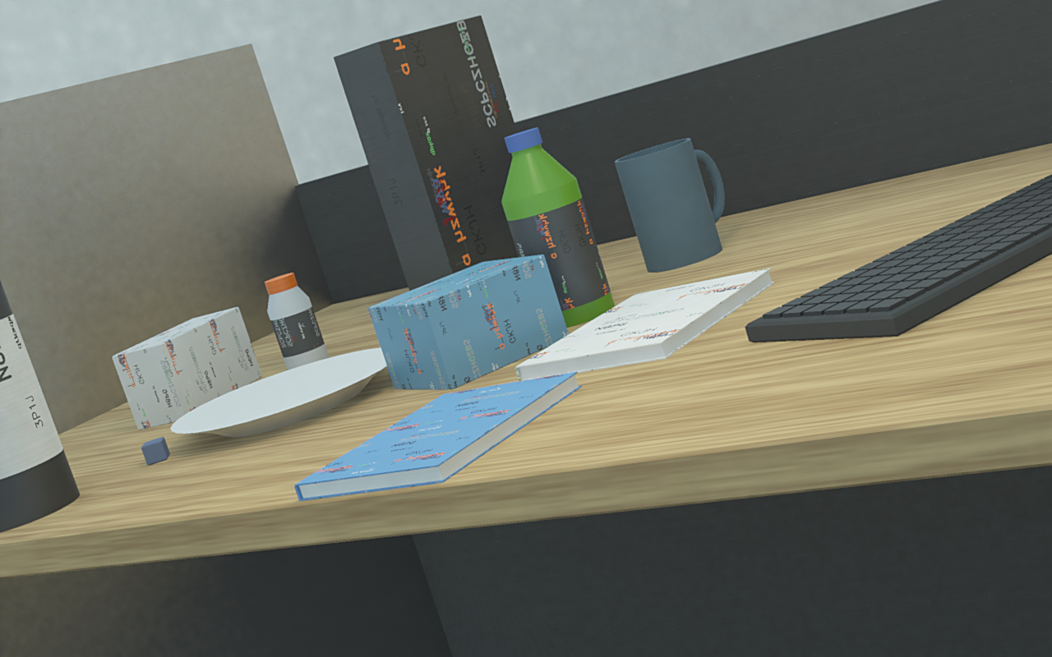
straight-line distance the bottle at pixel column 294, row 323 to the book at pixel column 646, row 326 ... 0.50 metres
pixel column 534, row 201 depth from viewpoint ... 1.30 metres
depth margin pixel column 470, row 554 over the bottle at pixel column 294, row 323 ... 0.48 metres
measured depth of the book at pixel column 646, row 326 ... 1.15 metres
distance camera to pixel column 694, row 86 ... 1.66 metres
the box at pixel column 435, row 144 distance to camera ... 1.49 metres
